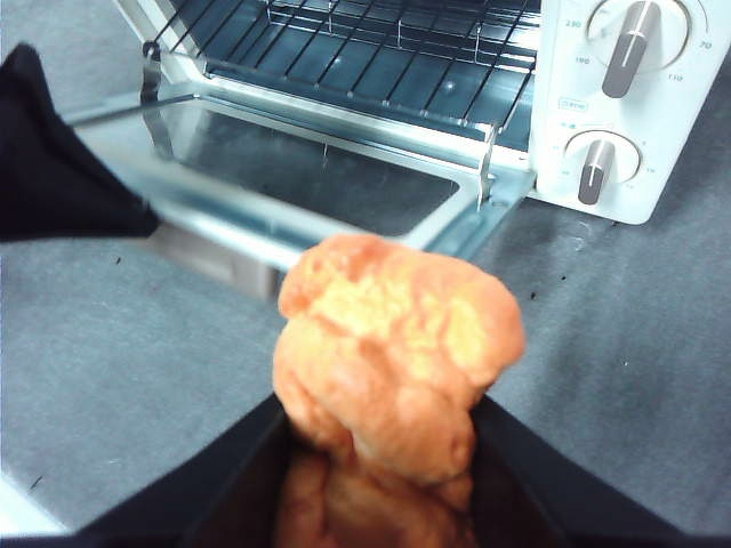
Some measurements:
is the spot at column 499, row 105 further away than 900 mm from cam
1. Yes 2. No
2. No
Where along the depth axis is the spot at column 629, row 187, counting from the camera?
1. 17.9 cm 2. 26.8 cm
2. 26.8 cm
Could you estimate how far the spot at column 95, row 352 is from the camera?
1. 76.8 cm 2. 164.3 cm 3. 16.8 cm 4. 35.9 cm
4. 35.9 cm
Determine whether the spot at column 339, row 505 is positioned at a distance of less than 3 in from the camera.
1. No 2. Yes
1. No
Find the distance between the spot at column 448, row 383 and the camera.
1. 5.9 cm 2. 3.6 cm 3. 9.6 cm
3. 9.6 cm
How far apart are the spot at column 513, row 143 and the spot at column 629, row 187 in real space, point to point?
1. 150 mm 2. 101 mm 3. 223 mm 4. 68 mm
2. 101 mm
